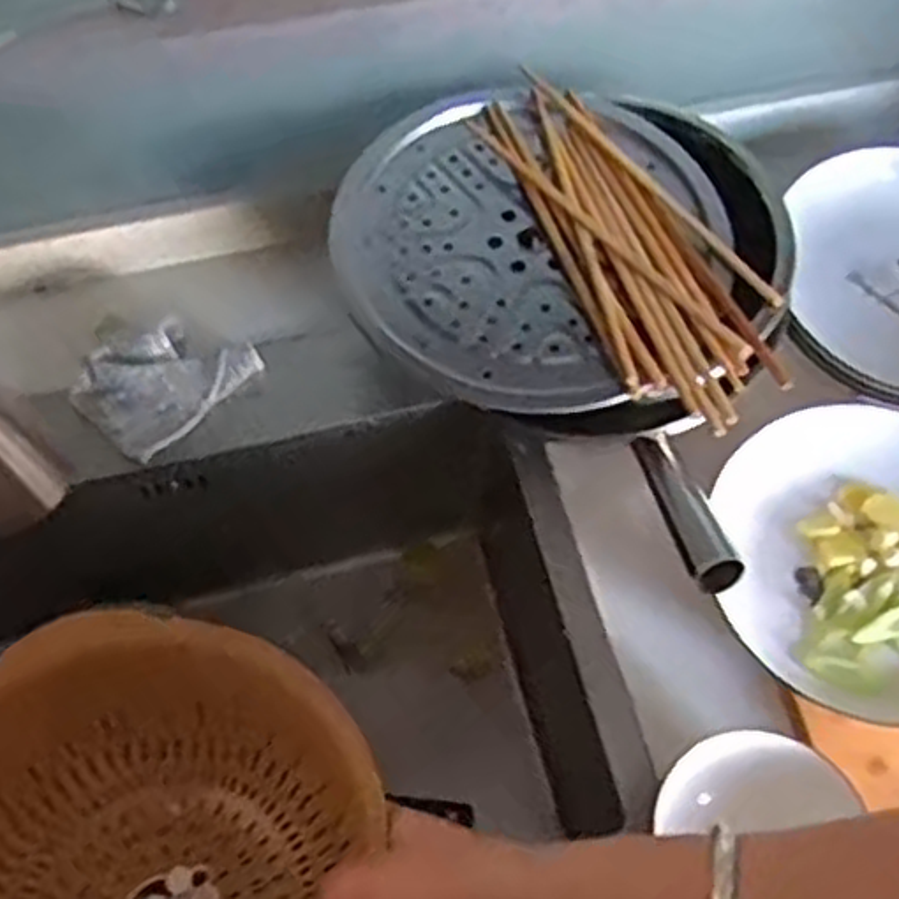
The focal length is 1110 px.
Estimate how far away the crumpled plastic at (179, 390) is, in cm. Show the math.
Endpoints: (116, 450), (248, 341)
True size: about 11.6 cm
Apparent size = sqrt((248 - 116)^2 + (450 - 341)^2) = 171 px
Distance from the camera = focal length * true size / apparent size = 1110 * 11.6 / 171 = 75.3 cm
